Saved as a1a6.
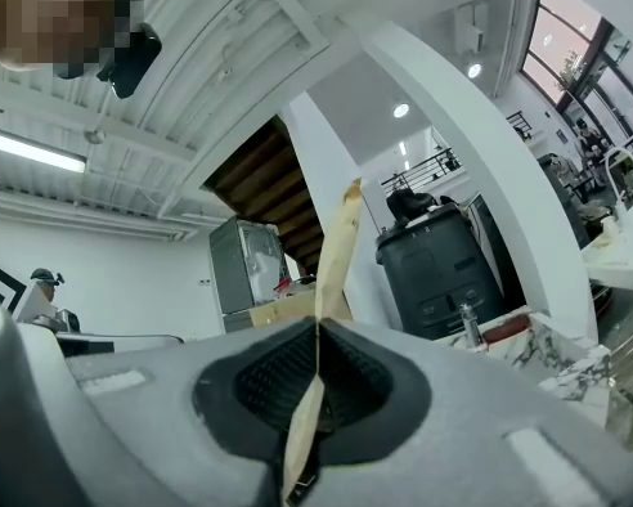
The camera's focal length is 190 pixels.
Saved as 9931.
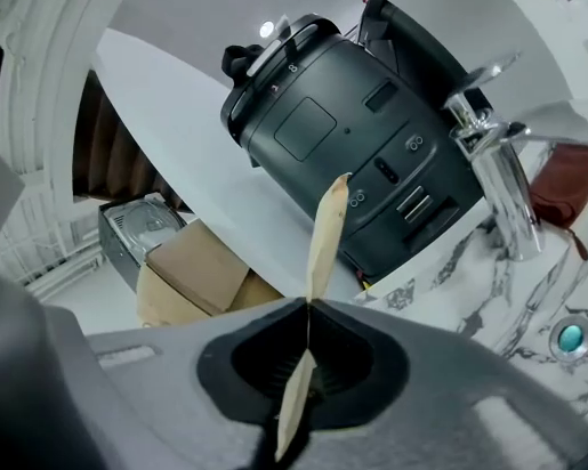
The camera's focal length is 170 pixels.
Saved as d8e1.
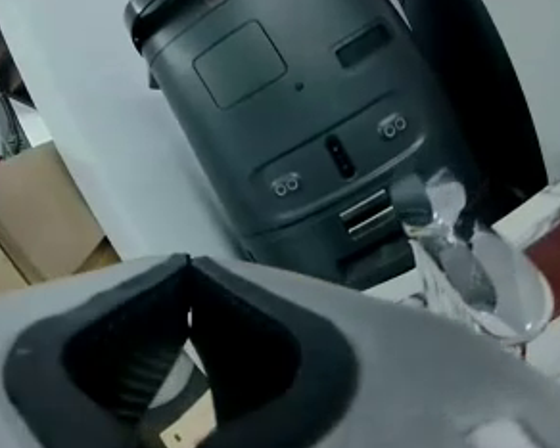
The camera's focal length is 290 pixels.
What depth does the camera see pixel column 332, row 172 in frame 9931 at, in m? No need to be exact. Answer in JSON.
{"result_m": 0.5}
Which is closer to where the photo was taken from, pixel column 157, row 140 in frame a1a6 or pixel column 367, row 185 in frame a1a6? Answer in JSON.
{"result": "pixel column 157, row 140 in frame a1a6"}
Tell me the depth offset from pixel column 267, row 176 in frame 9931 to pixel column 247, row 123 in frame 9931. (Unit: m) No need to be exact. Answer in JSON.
{"result_m": -0.5}
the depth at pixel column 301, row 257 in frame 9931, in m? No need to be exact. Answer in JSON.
{"result_m": 0.7}
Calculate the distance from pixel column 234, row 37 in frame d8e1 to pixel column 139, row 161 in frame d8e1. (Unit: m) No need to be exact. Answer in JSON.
{"result_m": 0.4}
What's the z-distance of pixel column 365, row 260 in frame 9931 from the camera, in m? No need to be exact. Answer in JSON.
{"result_m": 0.6}
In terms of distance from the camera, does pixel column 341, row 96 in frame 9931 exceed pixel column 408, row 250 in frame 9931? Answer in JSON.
{"result": false}
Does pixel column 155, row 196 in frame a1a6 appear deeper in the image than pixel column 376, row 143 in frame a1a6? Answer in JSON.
{"result": false}
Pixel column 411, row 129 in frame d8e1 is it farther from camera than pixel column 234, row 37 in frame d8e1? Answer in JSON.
{"result": true}
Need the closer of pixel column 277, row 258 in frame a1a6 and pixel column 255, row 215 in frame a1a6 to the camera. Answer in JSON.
{"result": "pixel column 277, row 258 in frame a1a6"}
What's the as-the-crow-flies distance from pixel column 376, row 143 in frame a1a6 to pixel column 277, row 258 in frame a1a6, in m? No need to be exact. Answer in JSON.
{"result_m": 6.4}
